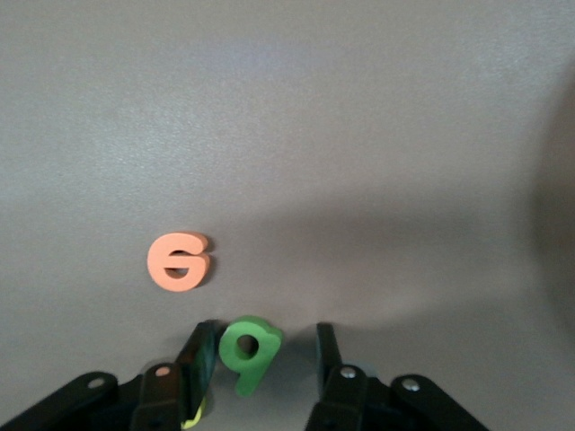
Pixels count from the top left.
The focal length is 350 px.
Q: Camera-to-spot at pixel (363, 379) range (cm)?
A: 11.2
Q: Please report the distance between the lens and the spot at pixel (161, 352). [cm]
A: 16.1
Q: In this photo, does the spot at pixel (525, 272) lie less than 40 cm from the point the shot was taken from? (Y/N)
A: Y
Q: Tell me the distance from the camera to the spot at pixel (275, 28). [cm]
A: 14.6
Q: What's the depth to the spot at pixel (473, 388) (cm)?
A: 15.6
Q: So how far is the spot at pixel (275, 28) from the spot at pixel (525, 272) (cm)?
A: 15.1
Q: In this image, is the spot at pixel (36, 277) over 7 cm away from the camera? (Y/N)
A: Y
